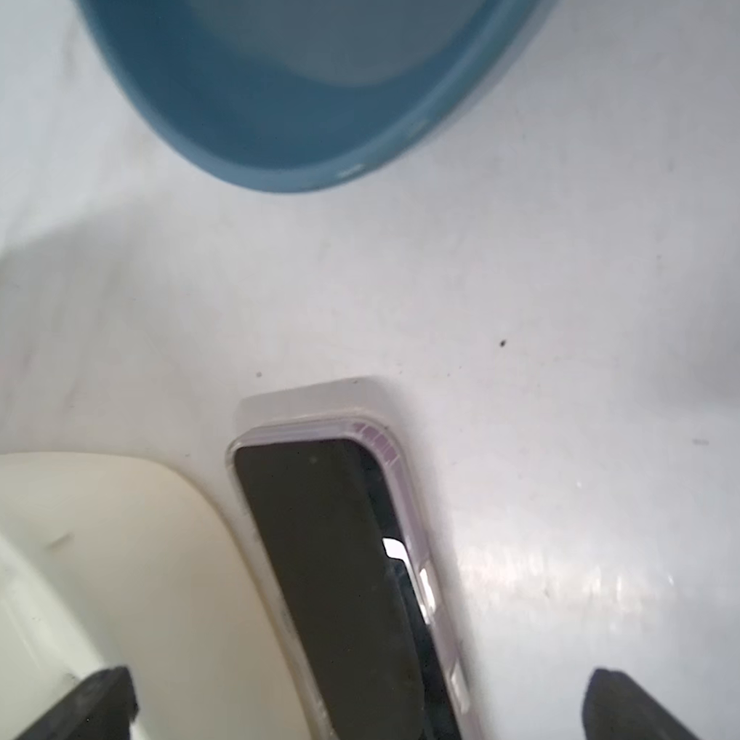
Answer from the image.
Q: Compared with the jaws, is the phone at (321, 471) on the left or the right? Tell me briefly.
A: Left!
Q: How far away from the viewer does the phone at (321, 471) sit, in millimetres? Tell me briefly.
A: It's about 169 mm away.
